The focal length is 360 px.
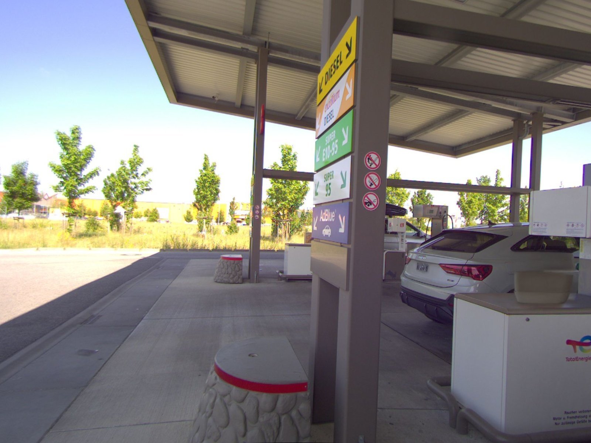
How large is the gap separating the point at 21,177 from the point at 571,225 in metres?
34.1

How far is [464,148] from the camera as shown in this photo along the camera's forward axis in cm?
1555

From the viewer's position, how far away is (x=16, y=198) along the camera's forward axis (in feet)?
90.4

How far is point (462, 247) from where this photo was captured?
4.42m

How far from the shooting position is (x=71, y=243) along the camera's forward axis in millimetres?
17076

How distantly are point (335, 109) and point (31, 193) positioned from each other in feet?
110

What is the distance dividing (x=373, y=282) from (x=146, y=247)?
41.6ft

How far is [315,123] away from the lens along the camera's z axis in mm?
2695

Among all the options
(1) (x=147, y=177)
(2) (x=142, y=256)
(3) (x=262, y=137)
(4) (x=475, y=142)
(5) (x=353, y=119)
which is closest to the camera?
(5) (x=353, y=119)

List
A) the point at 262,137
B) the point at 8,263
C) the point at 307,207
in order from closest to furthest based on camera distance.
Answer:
the point at 307,207 < the point at 262,137 < the point at 8,263

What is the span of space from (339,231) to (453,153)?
1609cm

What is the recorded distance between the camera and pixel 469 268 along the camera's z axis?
411cm

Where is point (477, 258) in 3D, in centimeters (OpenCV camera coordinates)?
(209, 41, 417)

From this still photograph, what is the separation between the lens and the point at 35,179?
28.6m

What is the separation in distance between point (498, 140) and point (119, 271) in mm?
13663

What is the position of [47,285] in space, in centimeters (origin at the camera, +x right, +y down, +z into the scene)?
(-496, 123, 730)

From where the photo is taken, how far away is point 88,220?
29.0m

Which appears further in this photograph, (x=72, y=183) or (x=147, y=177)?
(x=147, y=177)

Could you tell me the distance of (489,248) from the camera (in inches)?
168

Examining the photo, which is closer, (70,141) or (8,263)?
(8,263)

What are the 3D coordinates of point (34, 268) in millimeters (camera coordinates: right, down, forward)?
(-6972, 1204, 9769)

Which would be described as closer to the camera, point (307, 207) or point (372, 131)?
point (372, 131)

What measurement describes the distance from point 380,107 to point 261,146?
23.2 feet
